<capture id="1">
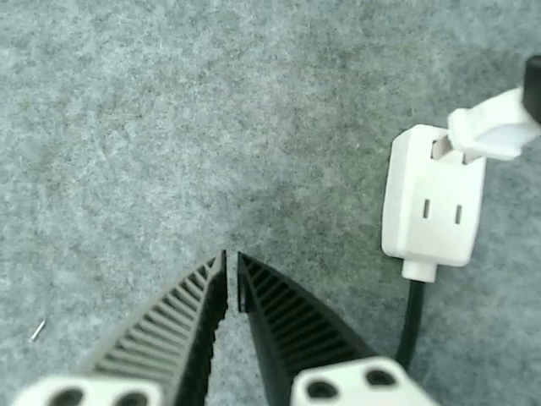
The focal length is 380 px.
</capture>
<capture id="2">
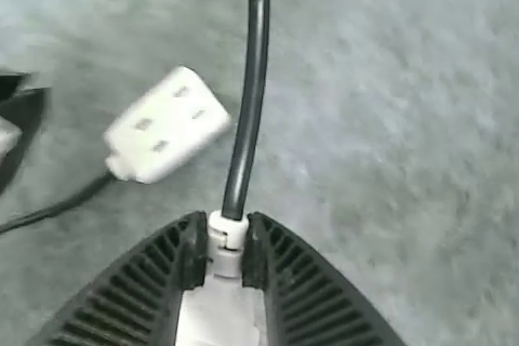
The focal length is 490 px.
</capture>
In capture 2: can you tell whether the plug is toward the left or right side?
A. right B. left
B
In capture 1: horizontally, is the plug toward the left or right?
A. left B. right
B
